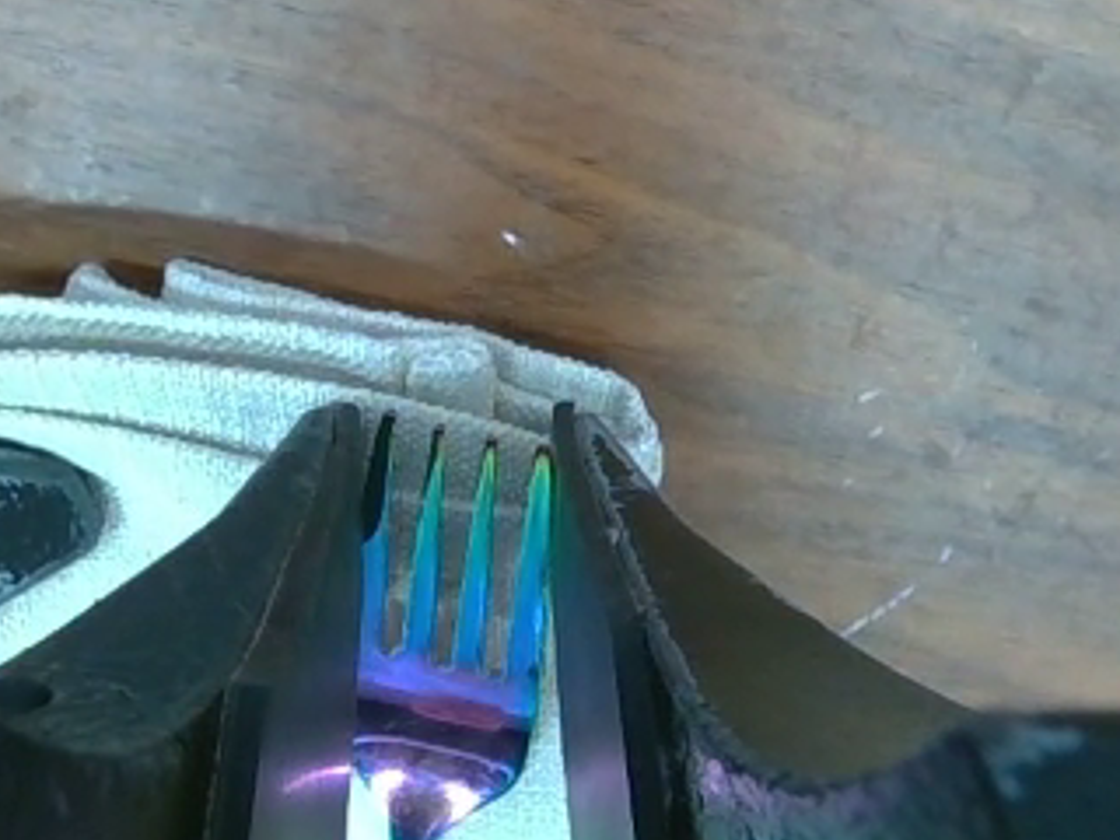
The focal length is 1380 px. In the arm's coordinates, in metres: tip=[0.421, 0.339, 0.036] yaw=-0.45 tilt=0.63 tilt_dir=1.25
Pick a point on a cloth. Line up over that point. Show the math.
Cloth: at (176, 386)
Going straight down, the gripper lands at: (466, 419)
Gap right in the picture ≈ -0.032 m
Gap up in the picture ≈ 0.004 m
Picture right, in the arm's axes = (cos(yaw), sin(yaw)) = (cos(-0.45), sin(-0.45)) = (0.900, -0.435)
Picture up, in the arm's axes = (-sin(yaw), cos(yaw)) = (0.435, 0.900)
Move = gap right * picture right + gap up * picture up = -0.032 * (0.900, -0.435) + 0.004 * (0.435, 0.900) = (-0.027, 0.018) m
Goal = tip + move = (0.421, 0.339) + (-0.027, 0.018) = (0.394, 0.357) m
Distance to move = sqrt((-0.027)^2 + 0.018^2) = 0.032 m
Lined up to begin with (within 0.02 m)? 0.032 >= 0.02, so no
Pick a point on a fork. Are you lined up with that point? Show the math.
Fork: at (439, 743)
Going straight down, the gripper lands at: (466, 419)
Gap right in the picture ≈ -0.003 m
Gap up in the picture ≈ -0.038 m
Picture right, in the arm's axes = (cos(yaw), sin(yaw)) = (cos(-0.45), sin(-0.45)) = (0.900, -0.435)
Picture up, in the arm's axes = (-sin(yaw), cos(yaw)) = (0.435, 0.900)
Move = gap right * picture right + gap up * picture up = -0.003 * (0.900, -0.435) + (-0.038) * (0.435, 0.900) = (-0.019, -0.033) m
Goal = tip + move = (0.421, 0.339) + (-0.019, -0.033) = (0.402, 0.306) m
Distance to move = sqrt((-0.019)^2 + (-0.033)^2) = 0.038 m
Lined up (within 0.02 m)? 0.038 >= 0.02, so no
